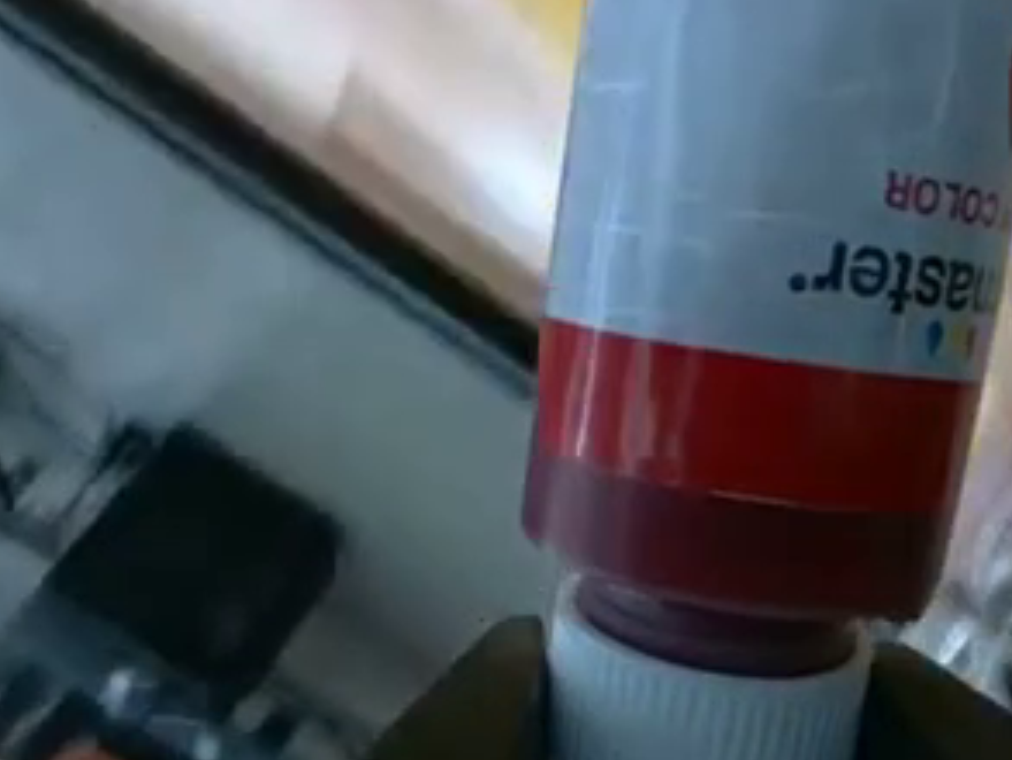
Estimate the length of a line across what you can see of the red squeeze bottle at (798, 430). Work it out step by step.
Actual size: about 3.1 cm
Edges: (541, 391), (961, 455)
Size in pixels = sqrt((961 - 541)^2 + (455 - 391)^2) = 425 px
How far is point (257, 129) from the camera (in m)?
0.376
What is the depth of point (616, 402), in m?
0.078
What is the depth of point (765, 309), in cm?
7.3
